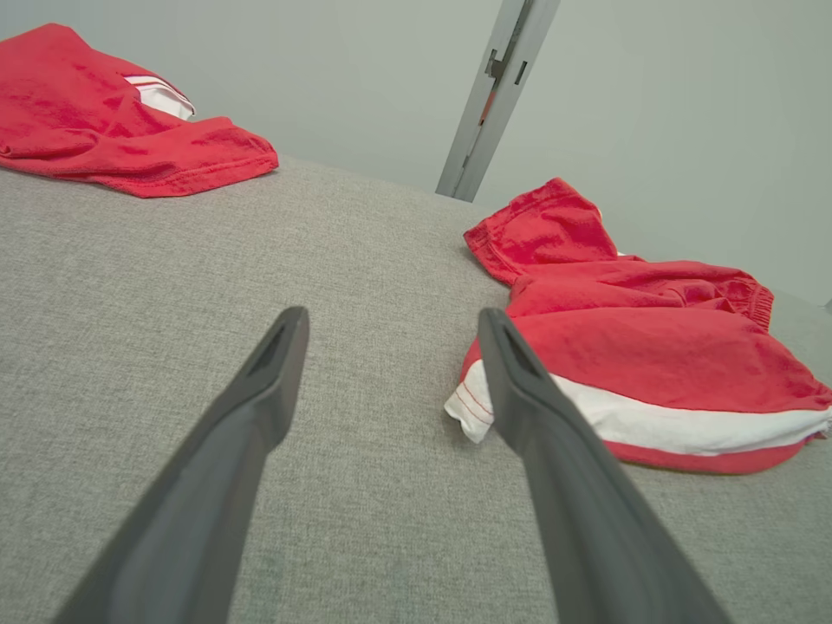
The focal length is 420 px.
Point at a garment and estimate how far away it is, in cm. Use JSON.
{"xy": [649, 347], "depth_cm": 25.4}
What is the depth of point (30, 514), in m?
0.143
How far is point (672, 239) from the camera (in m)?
0.852
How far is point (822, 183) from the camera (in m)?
0.786
